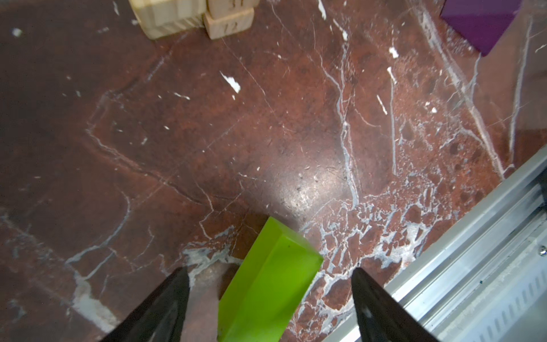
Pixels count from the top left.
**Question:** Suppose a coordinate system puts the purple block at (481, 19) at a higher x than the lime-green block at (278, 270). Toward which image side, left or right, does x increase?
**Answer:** Right.

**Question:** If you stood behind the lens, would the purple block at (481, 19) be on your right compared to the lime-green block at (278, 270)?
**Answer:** Yes.

